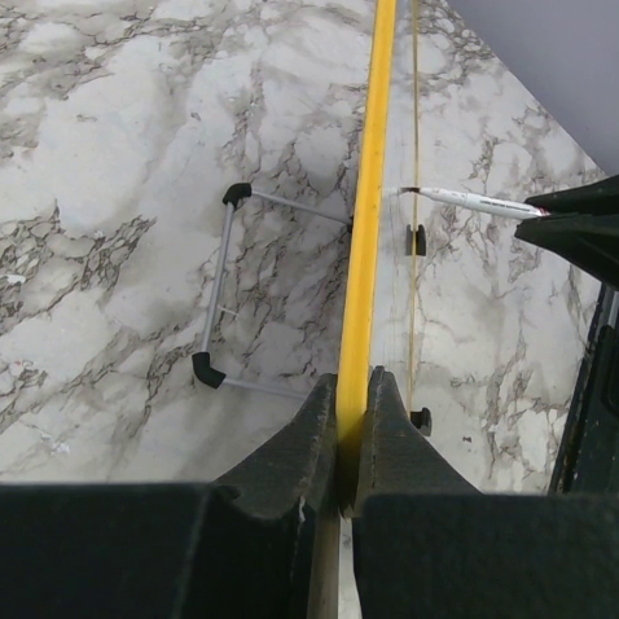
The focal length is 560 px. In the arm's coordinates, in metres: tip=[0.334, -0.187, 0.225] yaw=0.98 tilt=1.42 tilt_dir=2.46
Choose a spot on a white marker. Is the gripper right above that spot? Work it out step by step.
White marker: pixel (513, 210)
Going straight down, the gripper lands at: (167, 513)
Gap right in the picture: about 0.142 m
Gap up in the picture: about 0.170 m
Picture right, in the arm's axes = (cos(yaw), sin(yaw)) = (cos(0.98), sin(0.98)) = (0.557, 0.830)
Picture up, in the arm's axes = (-sin(yaw), cos(yaw)) = (-0.830, 0.557)
Move = gap right * picture right + gap up * picture up = 0.142 * (0.557, 0.830) + 0.170 * (-0.830, 0.557) = (-0.062, 0.213) m
Target = tip + move = (0.334, -0.187) + (-0.062, 0.213) = (0.272, 0.026) m
Length of the move = sqrt((-0.062)^2 + 0.213^2) = 0.222 m
Lined up (within 0.02 m)? 0.222 >= 0.02, so no
